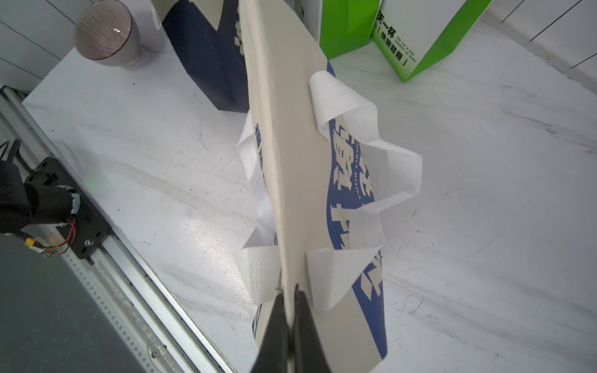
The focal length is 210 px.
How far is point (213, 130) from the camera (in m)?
0.391
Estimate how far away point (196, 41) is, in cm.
24.6
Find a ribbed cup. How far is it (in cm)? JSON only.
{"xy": [107, 36], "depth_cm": 41.3}
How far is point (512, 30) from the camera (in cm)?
36.5
